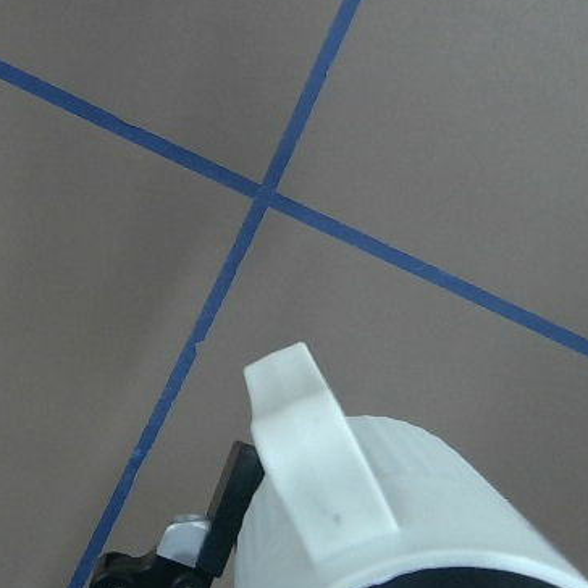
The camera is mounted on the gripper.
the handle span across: 21 mm.
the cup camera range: 156 mm.
